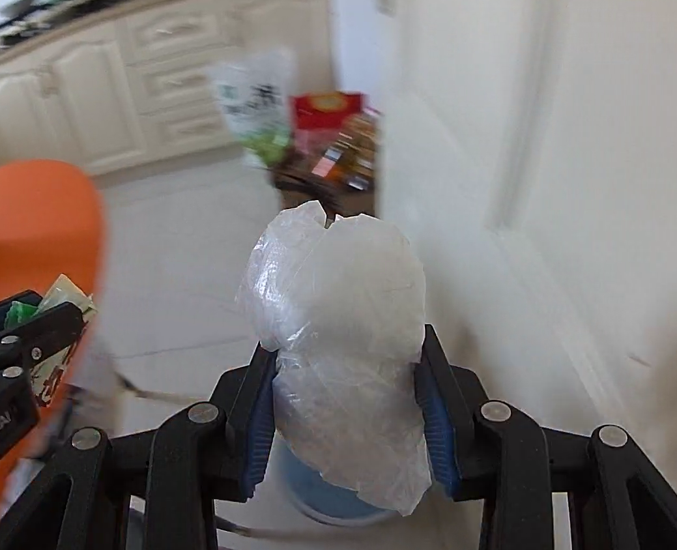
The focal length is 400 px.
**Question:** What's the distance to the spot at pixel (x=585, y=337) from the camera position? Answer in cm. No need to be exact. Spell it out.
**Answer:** Twenty-seven centimetres.

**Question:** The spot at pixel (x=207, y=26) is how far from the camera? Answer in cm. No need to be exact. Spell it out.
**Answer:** One hundred twenty-nine centimetres.

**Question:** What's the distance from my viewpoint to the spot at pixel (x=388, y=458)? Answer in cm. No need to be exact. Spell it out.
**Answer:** Eleven centimetres.

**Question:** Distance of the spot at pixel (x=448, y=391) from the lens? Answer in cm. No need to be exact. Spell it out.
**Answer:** Nine centimetres.

